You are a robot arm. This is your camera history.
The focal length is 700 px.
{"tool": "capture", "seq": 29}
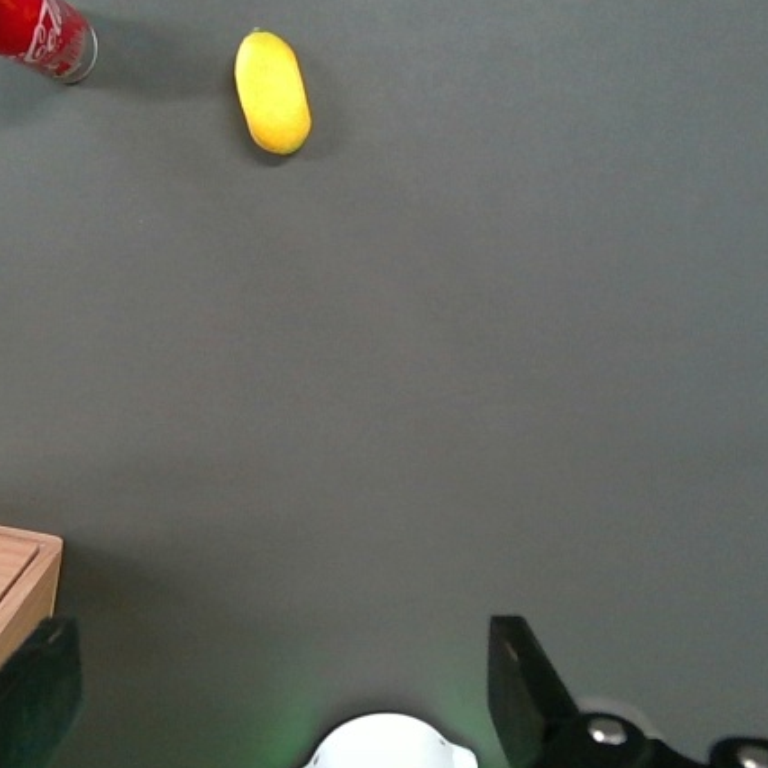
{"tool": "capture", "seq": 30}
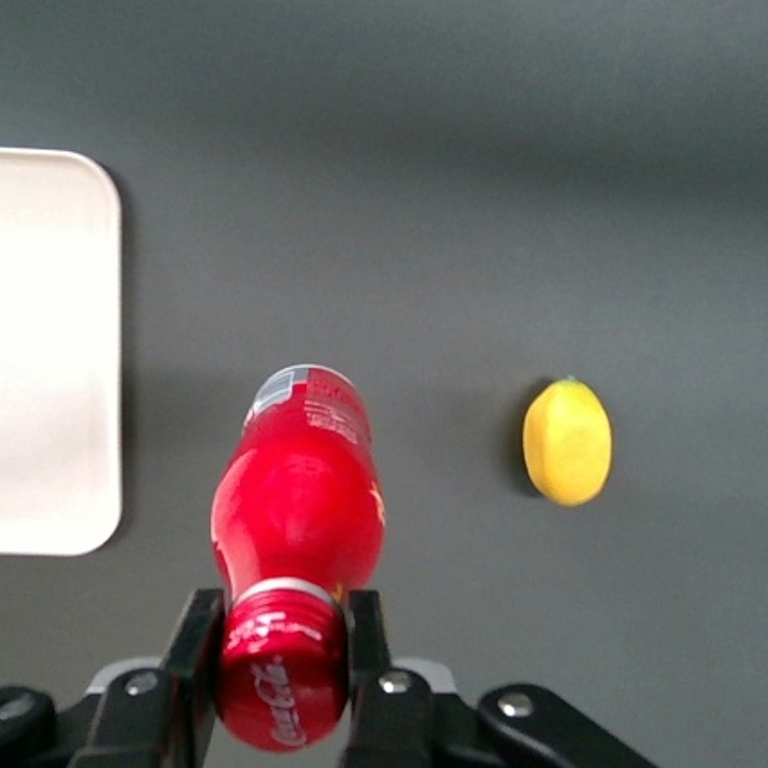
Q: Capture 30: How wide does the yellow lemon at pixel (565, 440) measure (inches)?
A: 2 in
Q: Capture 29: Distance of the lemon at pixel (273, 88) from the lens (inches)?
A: 19 in
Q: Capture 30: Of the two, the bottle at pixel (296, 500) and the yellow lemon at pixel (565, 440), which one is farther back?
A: The yellow lemon
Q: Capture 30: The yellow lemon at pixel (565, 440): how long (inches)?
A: 3 in
